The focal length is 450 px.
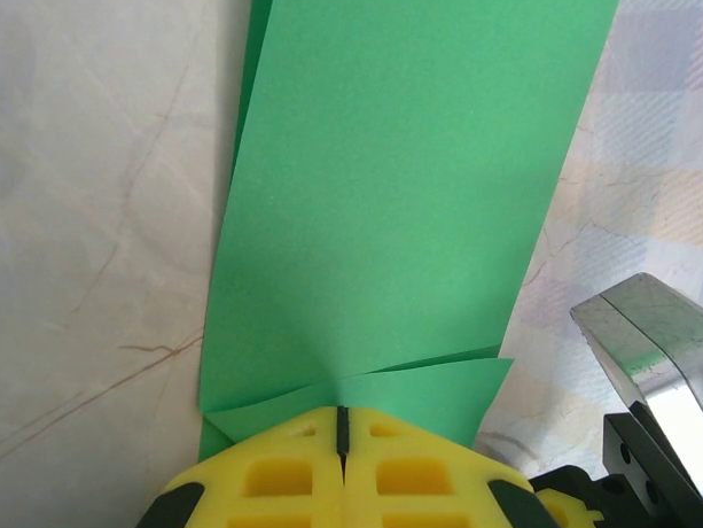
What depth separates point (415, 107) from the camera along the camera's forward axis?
0.086 metres

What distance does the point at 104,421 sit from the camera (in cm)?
6.0

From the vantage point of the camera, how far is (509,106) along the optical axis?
10.9cm

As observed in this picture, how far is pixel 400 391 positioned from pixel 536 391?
100 mm

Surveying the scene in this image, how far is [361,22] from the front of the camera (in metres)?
0.072

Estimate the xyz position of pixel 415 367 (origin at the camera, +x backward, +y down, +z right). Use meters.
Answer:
(-0.111, 0.025, 0.016)

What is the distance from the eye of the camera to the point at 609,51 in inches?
6.02

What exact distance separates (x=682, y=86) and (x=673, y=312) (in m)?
0.188

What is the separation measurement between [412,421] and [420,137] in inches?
2.79

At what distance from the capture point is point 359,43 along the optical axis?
73 millimetres

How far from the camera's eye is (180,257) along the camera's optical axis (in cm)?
6.2

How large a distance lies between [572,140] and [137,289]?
0.143 m

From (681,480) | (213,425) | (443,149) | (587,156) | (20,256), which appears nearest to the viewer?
(20,256)

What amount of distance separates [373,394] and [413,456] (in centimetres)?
3.1

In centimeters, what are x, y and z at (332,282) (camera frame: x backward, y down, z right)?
(-8.3, 0.3, -0.4)

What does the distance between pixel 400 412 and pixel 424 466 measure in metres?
0.040

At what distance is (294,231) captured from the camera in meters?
0.074

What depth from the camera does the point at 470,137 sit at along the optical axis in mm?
101

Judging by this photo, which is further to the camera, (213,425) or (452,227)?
(452,227)

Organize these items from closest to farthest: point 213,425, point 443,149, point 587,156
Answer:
point 213,425
point 443,149
point 587,156

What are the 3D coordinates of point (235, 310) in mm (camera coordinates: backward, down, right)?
(-70, 7, -18)

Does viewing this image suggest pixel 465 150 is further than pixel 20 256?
Yes

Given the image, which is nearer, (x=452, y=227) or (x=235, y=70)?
(x=235, y=70)
